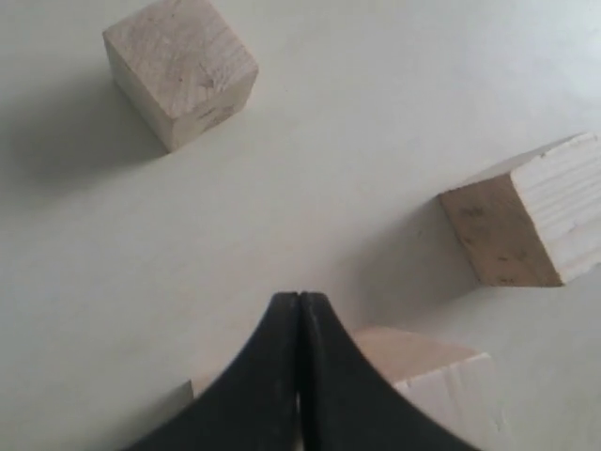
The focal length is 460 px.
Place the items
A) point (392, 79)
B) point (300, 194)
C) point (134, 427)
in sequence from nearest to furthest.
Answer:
point (134, 427) → point (300, 194) → point (392, 79)

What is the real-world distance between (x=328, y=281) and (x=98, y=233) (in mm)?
96

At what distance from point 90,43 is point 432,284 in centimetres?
18.1

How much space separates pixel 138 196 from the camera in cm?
18.6

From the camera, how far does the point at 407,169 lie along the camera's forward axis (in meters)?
0.221

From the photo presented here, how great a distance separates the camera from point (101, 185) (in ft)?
0.601

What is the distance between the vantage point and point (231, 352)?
0.186 metres

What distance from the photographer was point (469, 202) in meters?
0.202

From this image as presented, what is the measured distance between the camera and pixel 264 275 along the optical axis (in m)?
0.194

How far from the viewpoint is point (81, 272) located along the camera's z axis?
6.93 inches

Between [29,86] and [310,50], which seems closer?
[29,86]

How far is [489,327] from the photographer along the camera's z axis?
0.219 metres

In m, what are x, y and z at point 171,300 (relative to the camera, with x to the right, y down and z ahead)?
(-0.050, 0.038, 0.183)

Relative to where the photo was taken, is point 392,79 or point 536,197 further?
point 392,79

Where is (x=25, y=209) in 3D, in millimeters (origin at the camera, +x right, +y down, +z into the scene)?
(-102, 2, 175)

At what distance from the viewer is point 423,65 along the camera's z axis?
0.768 feet

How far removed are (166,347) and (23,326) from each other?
5.1 cm

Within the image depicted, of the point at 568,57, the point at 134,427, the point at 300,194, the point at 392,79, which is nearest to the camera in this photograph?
the point at 134,427

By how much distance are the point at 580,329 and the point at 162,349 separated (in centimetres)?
20.0

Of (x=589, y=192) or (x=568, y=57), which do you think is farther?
(x=568, y=57)

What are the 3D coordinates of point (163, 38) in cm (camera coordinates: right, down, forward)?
(-4.6, -5.6, 15.8)

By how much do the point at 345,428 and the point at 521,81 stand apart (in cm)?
23.8
